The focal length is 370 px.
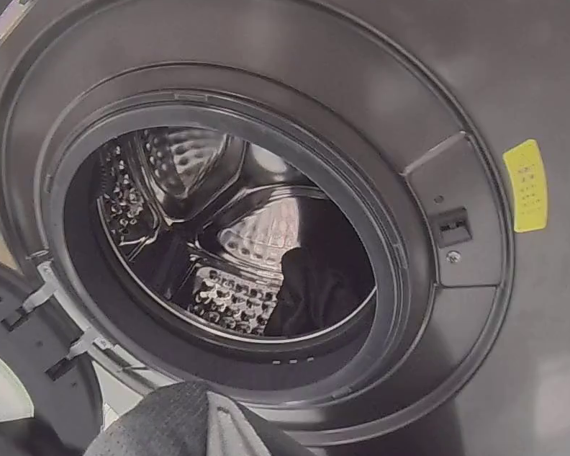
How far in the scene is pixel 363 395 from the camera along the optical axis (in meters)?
0.337

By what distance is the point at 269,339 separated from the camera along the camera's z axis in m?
0.442

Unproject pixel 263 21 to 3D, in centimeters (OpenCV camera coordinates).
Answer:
(-0.8, -11.0, 18.3)

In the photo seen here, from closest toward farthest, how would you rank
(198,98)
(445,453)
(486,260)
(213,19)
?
1. (213,19)
2. (198,98)
3. (486,260)
4. (445,453)

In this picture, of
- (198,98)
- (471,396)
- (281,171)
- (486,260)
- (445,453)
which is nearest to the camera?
(198,98)

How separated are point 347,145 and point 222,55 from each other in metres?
0.090

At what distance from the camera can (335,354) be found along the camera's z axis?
36.8 centimetres

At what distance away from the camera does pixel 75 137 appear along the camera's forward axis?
0.246m

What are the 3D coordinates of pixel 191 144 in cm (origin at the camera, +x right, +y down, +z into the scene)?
(-14.6, -13.3, 56.9)

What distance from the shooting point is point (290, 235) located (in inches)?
23.66

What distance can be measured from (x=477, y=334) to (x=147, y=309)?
345 mm

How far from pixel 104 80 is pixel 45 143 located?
90mm

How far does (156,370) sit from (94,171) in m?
0.235

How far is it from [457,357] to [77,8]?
0.370 m

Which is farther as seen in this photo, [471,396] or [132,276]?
[132,276]

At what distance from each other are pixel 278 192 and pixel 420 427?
367 mm

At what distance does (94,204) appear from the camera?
0.361m

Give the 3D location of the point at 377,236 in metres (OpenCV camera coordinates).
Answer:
(0.059, 0.006, 0.243)

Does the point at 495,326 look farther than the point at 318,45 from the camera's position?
Yes

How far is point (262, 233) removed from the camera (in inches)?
24.53

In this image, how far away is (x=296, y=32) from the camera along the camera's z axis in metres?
0.184

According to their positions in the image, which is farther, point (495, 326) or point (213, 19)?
point (495, 326)

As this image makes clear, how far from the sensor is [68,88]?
22.8 centimetres
